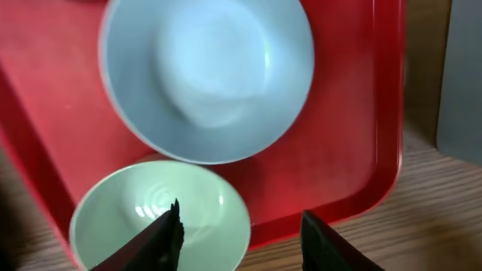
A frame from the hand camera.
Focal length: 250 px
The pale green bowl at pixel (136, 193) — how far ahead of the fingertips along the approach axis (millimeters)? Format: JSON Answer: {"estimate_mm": 90}
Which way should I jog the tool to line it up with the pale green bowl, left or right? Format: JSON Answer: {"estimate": "left"}
